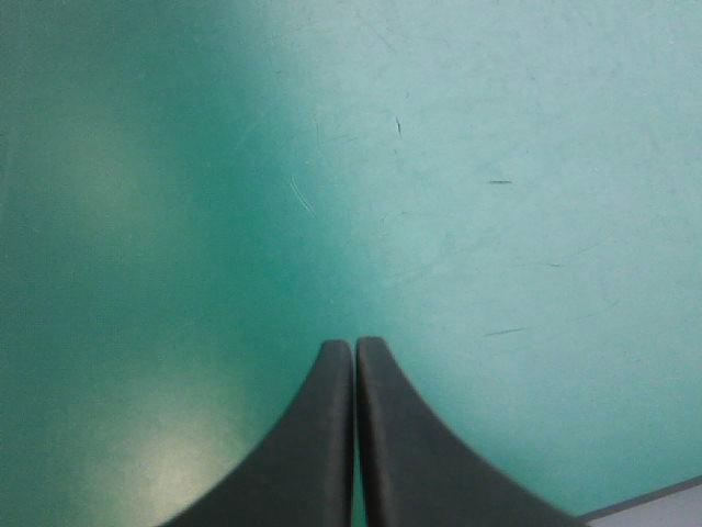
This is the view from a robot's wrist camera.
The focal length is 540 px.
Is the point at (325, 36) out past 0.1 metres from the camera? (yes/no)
Yes
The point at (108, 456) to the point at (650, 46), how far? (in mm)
279 millimetres
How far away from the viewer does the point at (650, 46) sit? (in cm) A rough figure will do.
24 centimetres
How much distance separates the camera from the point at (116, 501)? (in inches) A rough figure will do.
8 inches
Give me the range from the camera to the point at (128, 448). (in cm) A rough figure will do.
21 centimetres
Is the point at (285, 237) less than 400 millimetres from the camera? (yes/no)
Yes
